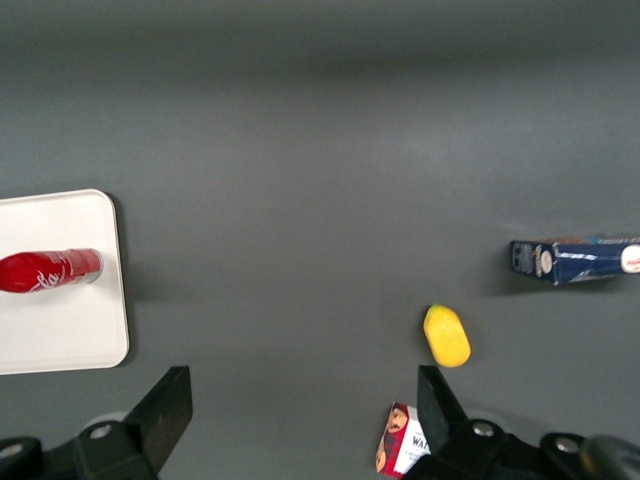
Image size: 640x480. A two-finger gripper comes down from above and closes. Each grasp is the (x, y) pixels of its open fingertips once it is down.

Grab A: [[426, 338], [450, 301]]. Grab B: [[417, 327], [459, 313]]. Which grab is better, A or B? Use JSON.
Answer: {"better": "B", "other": "finger_hits_object"}

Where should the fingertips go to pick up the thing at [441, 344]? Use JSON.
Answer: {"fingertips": [[419, 341], [467, 326]]}

